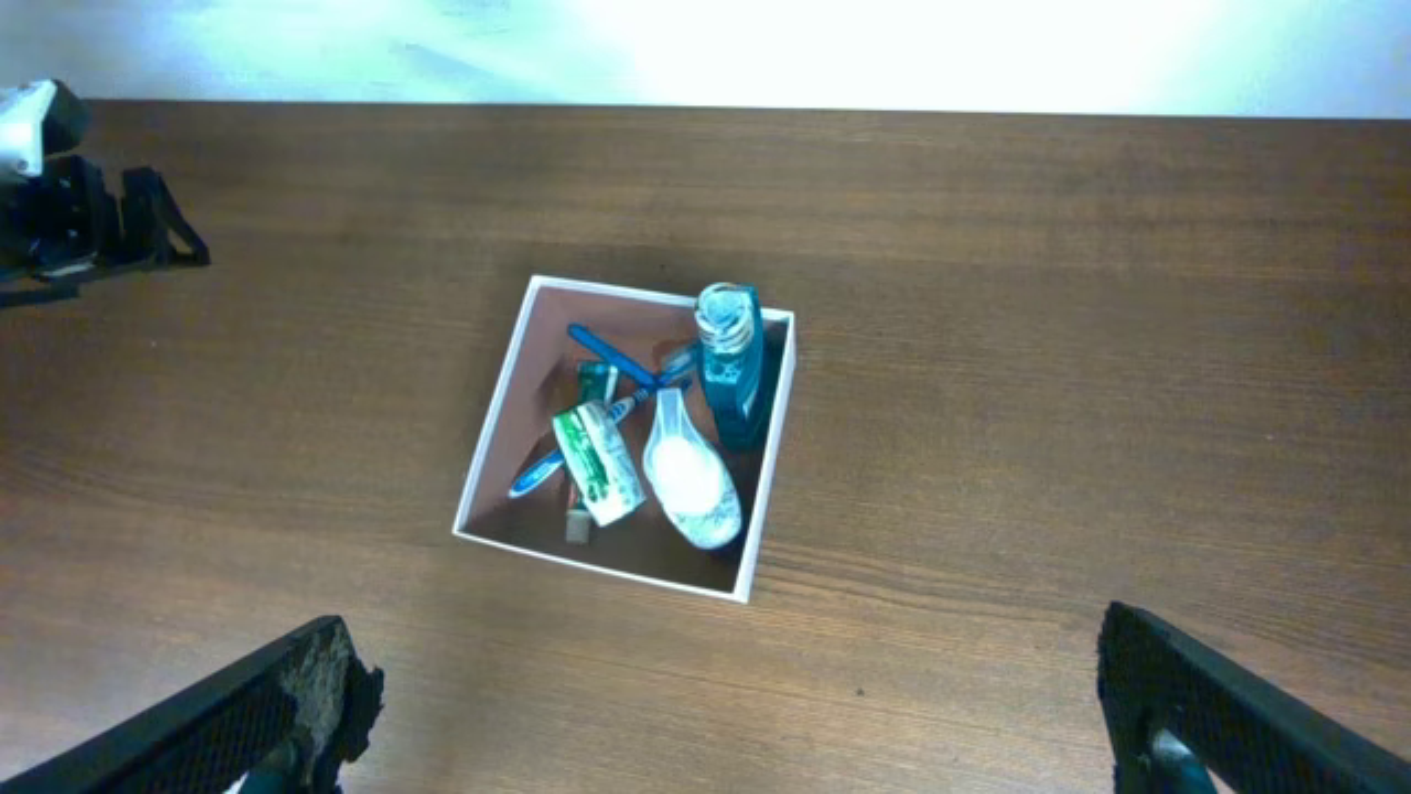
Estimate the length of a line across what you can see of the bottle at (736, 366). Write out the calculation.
Real span ≈ 4.0 cm
Opposite edges: (699, 369), (763, 364)
Span in the image = √((763 − 699)² + (369 − 364)²) = 64 px
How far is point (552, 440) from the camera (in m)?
0.57
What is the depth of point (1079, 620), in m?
0.48
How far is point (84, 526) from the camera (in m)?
0.61
